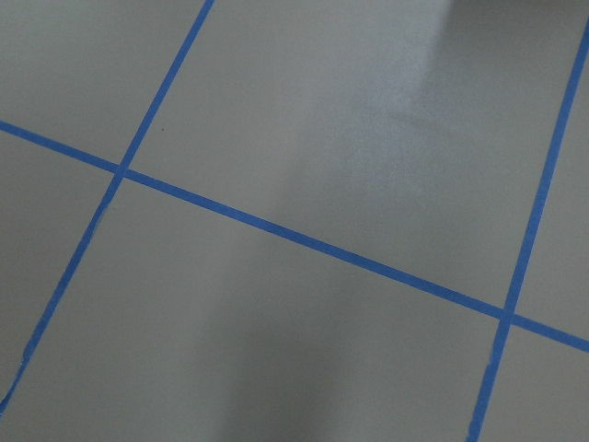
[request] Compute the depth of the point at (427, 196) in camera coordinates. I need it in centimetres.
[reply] 41.8
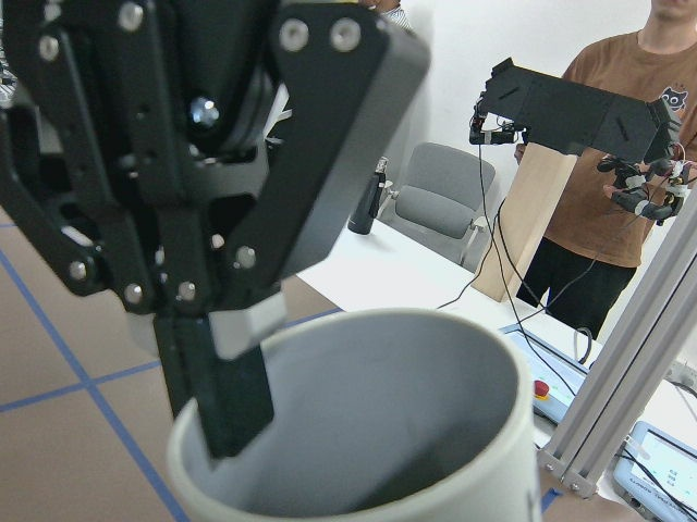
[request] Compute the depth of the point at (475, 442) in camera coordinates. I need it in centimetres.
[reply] 14.3
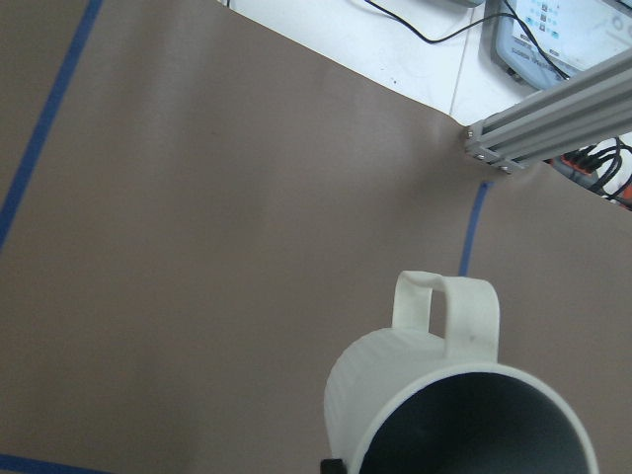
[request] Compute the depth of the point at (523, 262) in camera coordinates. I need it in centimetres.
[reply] 50.5
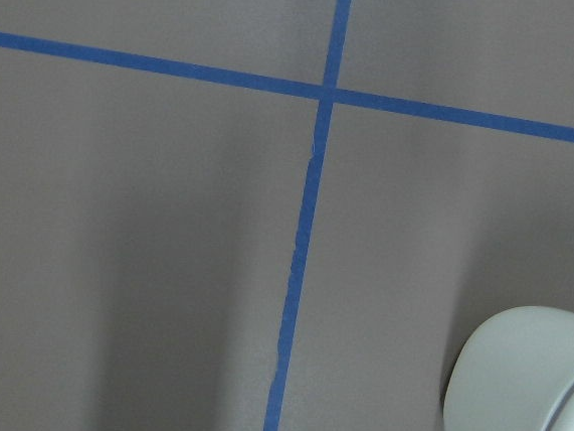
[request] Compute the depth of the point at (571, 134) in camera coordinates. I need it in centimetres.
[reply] 32.2
